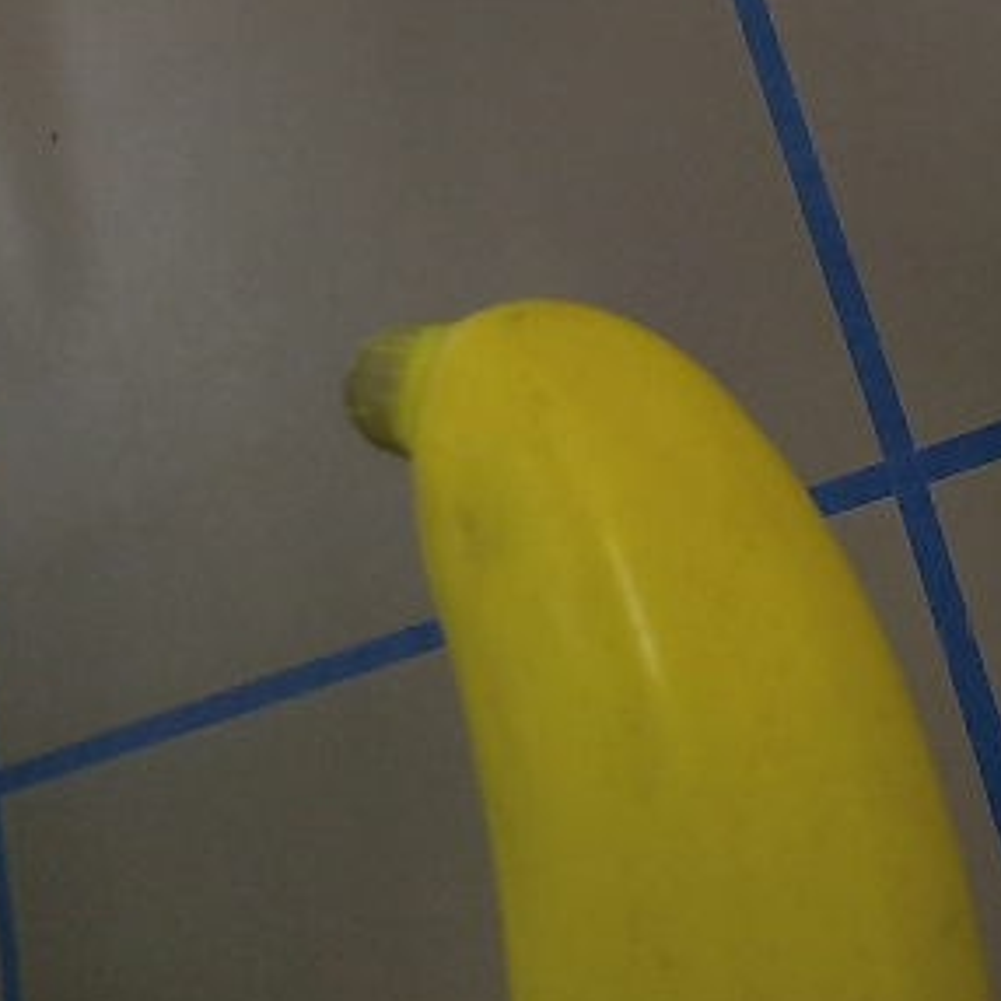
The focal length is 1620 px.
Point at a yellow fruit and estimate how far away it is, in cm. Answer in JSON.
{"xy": [743, 939], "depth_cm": 13.0}
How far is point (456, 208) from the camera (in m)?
0.56
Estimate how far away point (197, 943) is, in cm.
56.8
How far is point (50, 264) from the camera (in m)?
0.66
